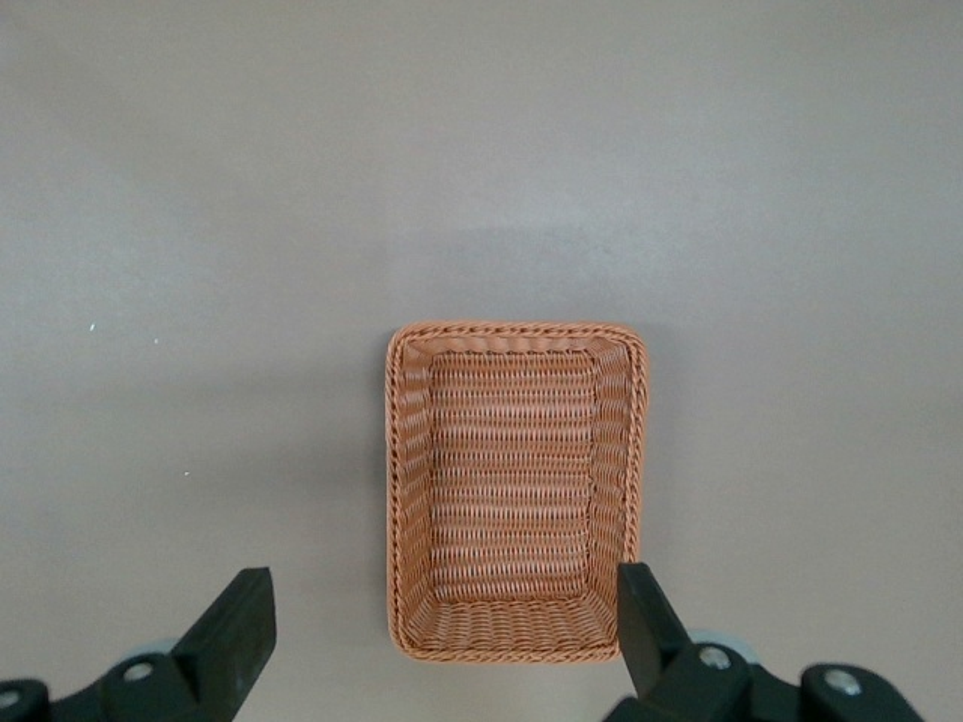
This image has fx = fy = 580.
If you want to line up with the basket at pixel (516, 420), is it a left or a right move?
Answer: It's right for the basket at pixel (516, 420).
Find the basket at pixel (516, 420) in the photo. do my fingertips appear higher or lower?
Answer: In the photo, the fingertips appear lower than the basket at pixel (516, 420).
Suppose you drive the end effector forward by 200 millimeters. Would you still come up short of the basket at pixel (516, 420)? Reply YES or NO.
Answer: YES
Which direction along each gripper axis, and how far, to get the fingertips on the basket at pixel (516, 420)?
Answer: Go 48 millimeters to the right, 50 millimeters down and 438 millimeters forward.
